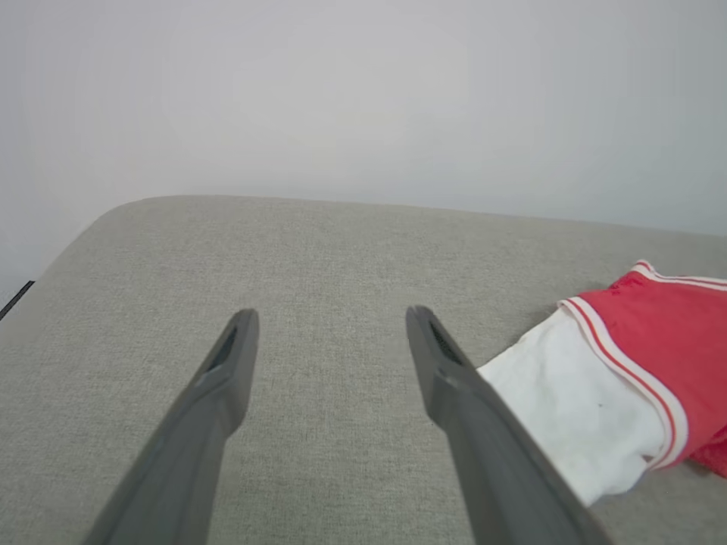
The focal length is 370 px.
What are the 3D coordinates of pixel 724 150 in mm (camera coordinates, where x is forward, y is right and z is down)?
(591, 567, -192)

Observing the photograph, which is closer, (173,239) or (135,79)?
(173,239)

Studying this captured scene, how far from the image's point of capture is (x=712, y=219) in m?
0.680

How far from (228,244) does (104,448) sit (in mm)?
205

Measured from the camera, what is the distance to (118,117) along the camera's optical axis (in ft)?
1.702

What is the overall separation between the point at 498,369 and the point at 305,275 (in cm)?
17.2

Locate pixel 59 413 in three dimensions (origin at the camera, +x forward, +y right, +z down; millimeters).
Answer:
(224, -197, 93)

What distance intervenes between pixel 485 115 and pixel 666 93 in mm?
256

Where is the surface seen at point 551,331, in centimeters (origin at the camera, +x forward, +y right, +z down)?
(26.9, 13.1, 4.1)

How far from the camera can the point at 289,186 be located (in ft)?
1.970

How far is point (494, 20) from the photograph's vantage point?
459 millimetres

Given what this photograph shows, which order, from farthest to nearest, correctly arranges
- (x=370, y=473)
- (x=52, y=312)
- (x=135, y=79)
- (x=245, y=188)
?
(x=245, y=188)
(x=135, y=79)
(x=52, y=312)
(x=370, y=473)

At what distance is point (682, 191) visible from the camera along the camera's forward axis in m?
0.639

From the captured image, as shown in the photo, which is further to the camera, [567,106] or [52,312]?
[567,106]

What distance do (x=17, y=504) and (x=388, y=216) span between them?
0.387m

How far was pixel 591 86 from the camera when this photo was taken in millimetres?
519

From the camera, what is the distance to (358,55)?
47.9 centimetres

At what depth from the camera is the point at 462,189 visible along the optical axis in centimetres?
61.8

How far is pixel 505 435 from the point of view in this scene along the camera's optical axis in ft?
0.216

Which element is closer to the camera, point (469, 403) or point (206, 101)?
point (469, 403)

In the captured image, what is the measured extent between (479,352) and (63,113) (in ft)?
2.152

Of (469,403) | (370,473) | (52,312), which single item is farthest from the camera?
(52,312)

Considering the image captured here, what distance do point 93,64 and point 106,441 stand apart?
0.516 m
